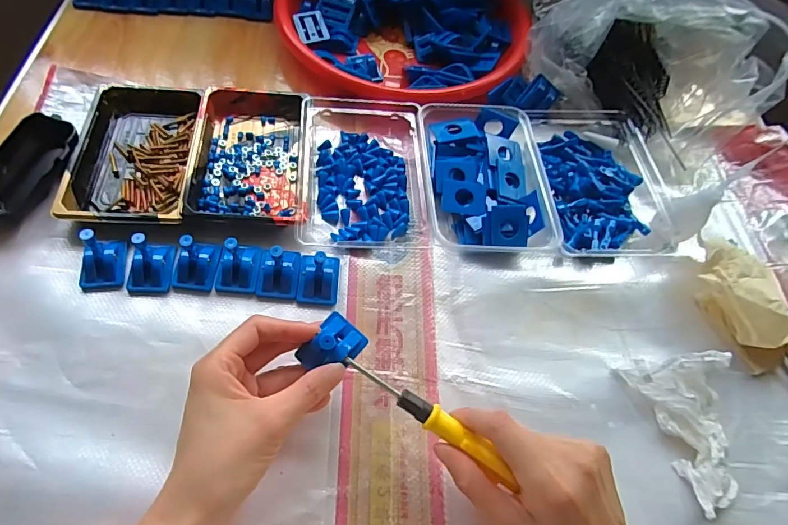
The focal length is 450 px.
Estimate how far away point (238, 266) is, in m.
0.352
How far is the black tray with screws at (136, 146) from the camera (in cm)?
42.4
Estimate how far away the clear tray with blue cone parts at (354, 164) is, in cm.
43.5
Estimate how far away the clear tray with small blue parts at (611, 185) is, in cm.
44.6
